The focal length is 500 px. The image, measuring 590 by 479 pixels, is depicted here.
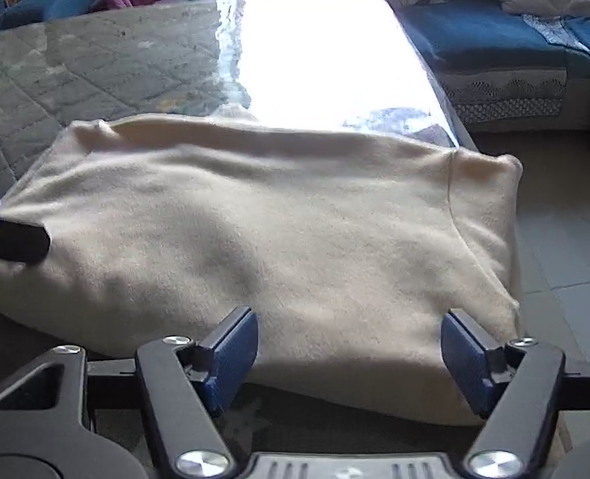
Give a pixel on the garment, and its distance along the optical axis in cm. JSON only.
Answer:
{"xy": [241, 216], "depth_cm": 22.3}

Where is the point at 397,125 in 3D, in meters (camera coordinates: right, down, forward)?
(0.067, -0.076, 0.321)

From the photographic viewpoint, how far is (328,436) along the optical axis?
0.17 m

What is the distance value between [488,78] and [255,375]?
1434mm

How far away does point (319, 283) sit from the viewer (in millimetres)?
191

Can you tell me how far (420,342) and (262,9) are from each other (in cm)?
50.6

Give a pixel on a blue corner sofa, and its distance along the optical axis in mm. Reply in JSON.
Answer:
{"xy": [504, 35], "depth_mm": 1389}

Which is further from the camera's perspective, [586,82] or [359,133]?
[586,82]

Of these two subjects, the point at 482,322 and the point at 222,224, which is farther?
the point at 222,224

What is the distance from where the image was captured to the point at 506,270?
0.622 ft

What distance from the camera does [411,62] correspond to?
40.6 centimetres

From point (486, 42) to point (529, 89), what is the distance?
0.20 metres

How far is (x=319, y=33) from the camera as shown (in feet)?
1.55

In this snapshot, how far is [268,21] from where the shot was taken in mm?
508

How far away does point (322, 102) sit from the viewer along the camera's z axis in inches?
13.80

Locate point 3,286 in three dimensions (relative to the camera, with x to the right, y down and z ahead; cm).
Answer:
(-13.5, 2.4, 20.1)

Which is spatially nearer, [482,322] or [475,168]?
[482,322]

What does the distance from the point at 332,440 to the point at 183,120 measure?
7.95 inches

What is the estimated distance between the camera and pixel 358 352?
0.534 ft
